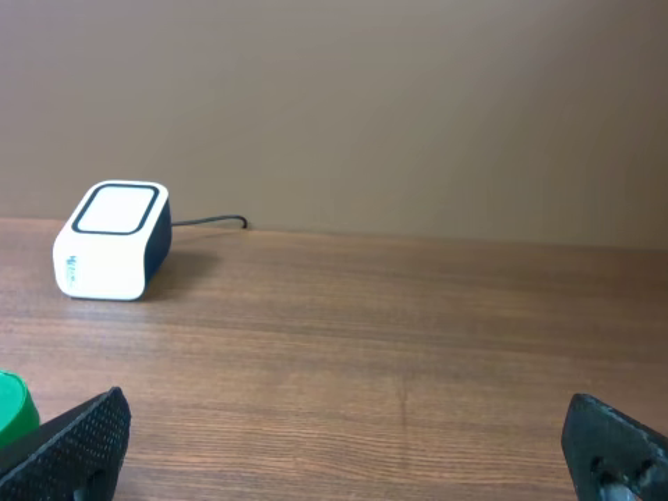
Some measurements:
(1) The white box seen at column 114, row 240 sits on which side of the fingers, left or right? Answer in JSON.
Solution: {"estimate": "left"}
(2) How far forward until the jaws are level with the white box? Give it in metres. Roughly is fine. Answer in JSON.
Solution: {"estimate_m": 0.33}
